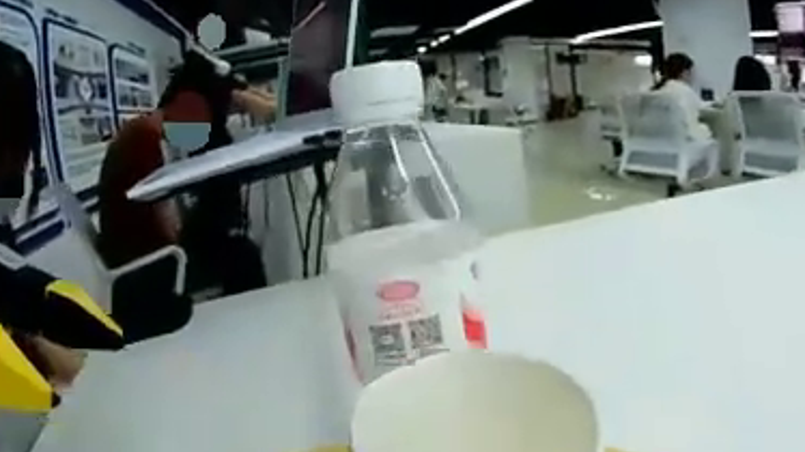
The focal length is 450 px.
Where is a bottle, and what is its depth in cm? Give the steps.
Position in the image: (403, 239)
Opposite edges: (329, 232), (461, 201)
Size in the image = √((461 − 329)² + (232 − 201)²) = 136 px
Real size ≈ 4.8 cm
Distance = focal length × real size / size in the image = 450 × 4.8 / 136 = 15.9 cm
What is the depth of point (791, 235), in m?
0.43
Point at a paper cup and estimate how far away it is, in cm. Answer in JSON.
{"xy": [476, 444], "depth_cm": 9.0}
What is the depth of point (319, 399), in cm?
26.2
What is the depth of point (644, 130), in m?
2.55
